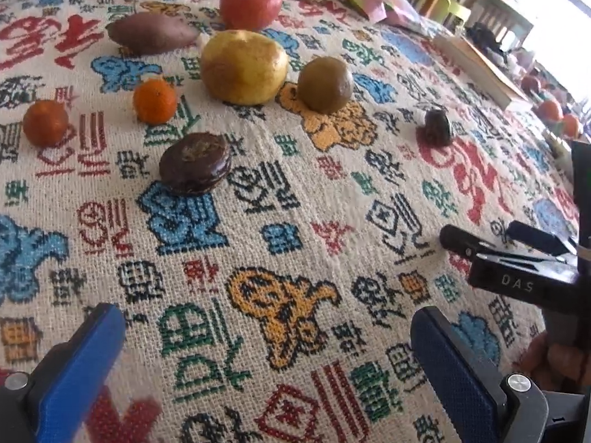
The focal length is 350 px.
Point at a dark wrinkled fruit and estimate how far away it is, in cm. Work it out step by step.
Location: (196, 163)
Opposite edges: (163, 184), (228, 145)
Span in pixels = sqrt((228 - 163)^2 + (184 - 145)^2) = 76 px
Physical span ≈ 4.2 cm
Distance = focal length * physical span / span in pixels = 350 * 4.2 / 76 = 19.3 cm
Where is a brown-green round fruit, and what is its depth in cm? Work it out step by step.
Location: (325, 82)
Opposite edges: (297, 85), (353, 85)
Span in pixels = 353 - 297 = 56 px
Physical span ≈ 4.6 cm
Distance = focal length * physical span / span in pixels = 350 * 4.6 / 56 = 28.7 cm
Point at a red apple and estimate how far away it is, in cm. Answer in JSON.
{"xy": [249, 3], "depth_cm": 31.3}
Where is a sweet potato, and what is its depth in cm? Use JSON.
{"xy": [149, 33], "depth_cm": 25.5}
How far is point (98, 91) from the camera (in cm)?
23.3
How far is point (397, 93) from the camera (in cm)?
36.3
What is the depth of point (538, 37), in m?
2.086
